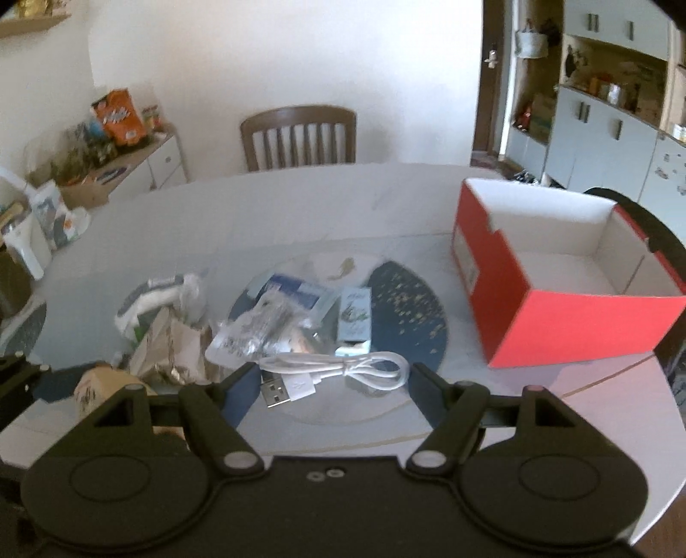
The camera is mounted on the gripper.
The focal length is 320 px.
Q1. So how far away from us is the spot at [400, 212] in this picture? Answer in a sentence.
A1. From the lens, the spot at [400, 212] is about 513 millimeters away.

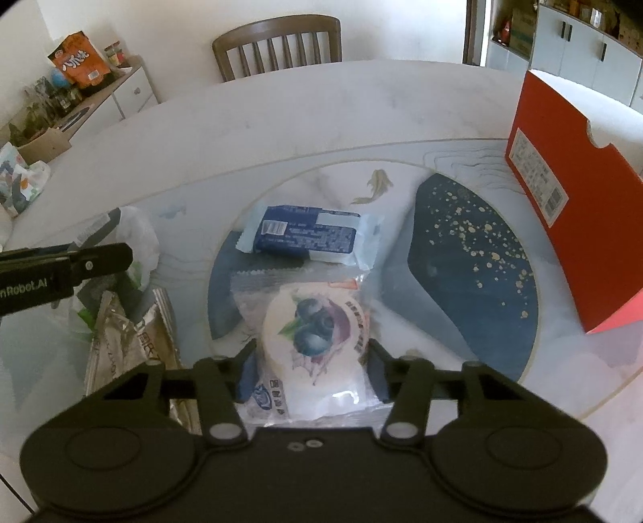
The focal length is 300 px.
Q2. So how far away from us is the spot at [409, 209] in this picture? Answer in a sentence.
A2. From the lens, the spot at [409, 209] is about 232 millimeters away.

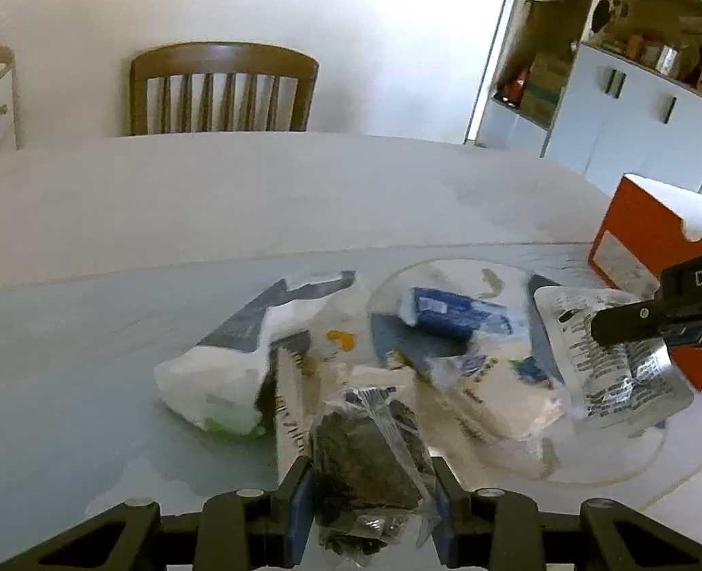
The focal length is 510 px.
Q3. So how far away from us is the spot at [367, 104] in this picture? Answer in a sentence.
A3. From the lens, the spot at [367, 104] is about 1371 millimeters away.

